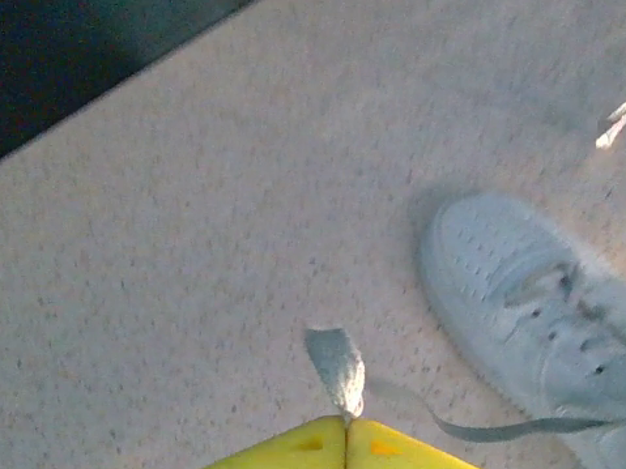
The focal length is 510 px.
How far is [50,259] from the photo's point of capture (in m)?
0.394

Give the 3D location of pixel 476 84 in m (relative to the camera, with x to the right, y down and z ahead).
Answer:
(0.129, -0.118, 0.401)

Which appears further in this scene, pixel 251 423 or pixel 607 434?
pixel 251 423

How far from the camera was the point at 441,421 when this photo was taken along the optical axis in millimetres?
290

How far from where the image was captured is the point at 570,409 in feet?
0.705

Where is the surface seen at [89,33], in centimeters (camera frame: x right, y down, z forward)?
(-18.1, -16.3, 42.9)

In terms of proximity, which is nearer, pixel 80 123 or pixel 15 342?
pixel 15 342

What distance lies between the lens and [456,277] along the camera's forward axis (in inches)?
10.99

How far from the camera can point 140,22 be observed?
446 millimetres

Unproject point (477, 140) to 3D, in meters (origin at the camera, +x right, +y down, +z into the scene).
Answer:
(0.123, -0.070, 0.376)

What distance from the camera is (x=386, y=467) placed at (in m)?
0.070

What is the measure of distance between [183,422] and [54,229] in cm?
19.3

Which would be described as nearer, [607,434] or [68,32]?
[607,434]

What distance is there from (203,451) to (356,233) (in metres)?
0.173

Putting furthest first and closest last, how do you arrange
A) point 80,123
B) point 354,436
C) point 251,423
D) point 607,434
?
point 80,123 → point 251,423 → point 607,434 → point 354,436

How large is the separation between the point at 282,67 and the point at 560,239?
27.8 centimetres

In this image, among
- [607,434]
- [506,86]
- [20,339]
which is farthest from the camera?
[506,86]

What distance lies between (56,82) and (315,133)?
22.4 cm

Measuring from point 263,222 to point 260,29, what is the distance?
201mm

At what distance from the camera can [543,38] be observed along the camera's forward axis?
411 mm

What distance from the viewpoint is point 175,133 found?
0.430 meters

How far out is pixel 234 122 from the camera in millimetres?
425

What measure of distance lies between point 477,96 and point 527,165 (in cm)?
7.3
